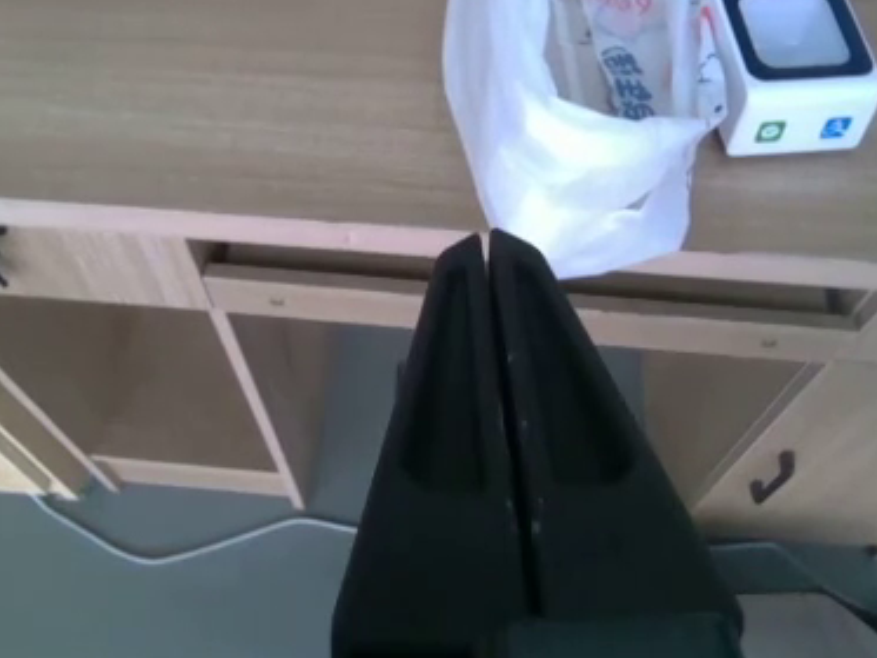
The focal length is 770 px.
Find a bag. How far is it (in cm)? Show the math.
Location: (579, 57)
Opposite edges: (445, 87), (708, 25)
Size in pixels = √((708 - 445)² + (87 - 25)²) = 270 px
Physical size ≈ 19.7 cm
Distance from the camera = focal length × physical size / size in pixels = 770 × 19.7 / 270 = 56.2 cm
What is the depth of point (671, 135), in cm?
43.2
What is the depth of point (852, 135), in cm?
53.6
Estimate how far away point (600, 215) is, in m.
0.454
